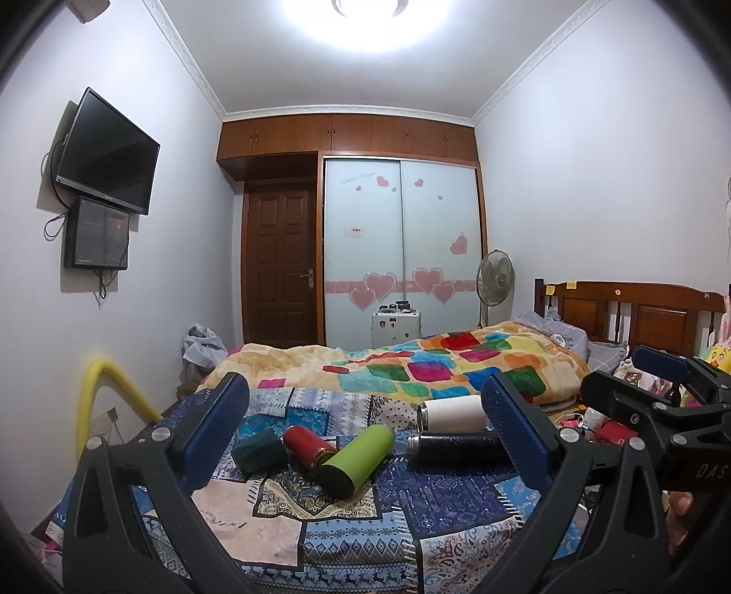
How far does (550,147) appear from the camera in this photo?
1.385 m

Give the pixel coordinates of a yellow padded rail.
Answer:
(107, 366)

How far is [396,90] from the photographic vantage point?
78.07 inches

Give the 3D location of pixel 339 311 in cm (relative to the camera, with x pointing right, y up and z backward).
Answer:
(-22.8, -14.1, -238.6)

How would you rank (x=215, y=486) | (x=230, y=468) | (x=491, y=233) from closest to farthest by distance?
(x=215, y=486), (x=230, y=468), (x=491, y=233)

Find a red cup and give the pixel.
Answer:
(308, 448)

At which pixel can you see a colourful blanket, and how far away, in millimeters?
(434, 365), 1054 millimeters

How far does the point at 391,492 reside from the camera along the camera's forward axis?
34.6cm

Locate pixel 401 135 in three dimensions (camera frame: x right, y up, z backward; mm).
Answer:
(338, 1508, -2338)

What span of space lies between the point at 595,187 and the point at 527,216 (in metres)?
0.717

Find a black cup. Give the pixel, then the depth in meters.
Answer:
(457,449), 0.394 meters

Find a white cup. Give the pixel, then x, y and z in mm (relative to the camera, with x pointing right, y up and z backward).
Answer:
[452,413], at (165, -228, -488)

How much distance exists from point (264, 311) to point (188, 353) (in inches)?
52.73

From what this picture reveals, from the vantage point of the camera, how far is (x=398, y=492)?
0.345m

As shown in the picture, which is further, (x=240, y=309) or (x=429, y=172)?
(x=240, y=309)

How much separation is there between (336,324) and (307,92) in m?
2.088

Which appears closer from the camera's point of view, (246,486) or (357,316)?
(246,486)

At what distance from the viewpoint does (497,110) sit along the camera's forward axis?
74.96 inches

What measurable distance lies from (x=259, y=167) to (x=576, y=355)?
2.981 meters

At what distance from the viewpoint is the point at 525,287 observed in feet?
6.251

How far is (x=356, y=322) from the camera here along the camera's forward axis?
239.7cm

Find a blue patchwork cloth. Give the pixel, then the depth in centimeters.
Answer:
(411, 511), 29.9 centimeters

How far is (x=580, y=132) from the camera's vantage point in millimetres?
1065
